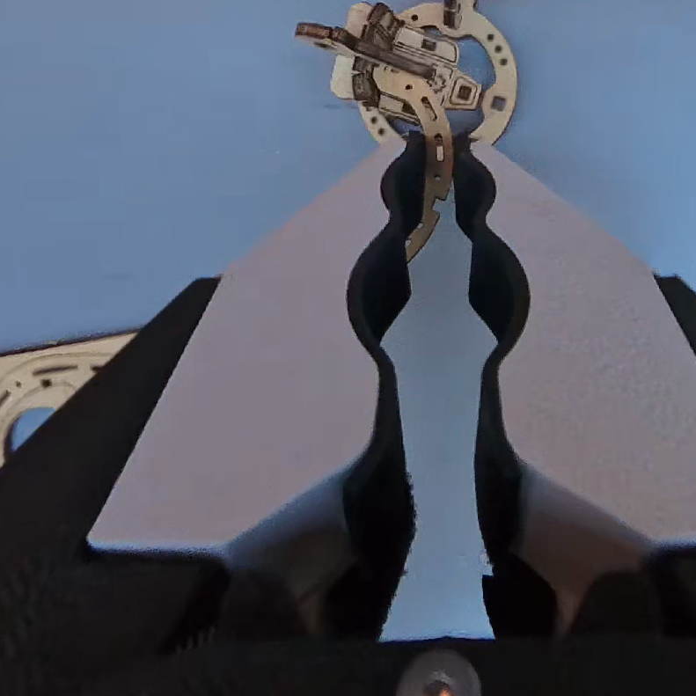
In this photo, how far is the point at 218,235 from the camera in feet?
0.643

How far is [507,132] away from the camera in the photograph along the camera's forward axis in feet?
0.550

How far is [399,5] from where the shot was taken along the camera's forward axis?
6.62 inches

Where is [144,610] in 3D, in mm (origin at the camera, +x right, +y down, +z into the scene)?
(-16, 20, 68)

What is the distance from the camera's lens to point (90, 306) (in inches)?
8.32

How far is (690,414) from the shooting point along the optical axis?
0.245 feet

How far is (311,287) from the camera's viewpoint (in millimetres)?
96

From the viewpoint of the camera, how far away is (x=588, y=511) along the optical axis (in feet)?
0.225

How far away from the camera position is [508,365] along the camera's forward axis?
0.082 m

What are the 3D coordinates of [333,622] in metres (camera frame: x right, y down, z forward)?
(-0.001, 0.068, 0.207)

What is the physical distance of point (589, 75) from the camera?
159 millimetres
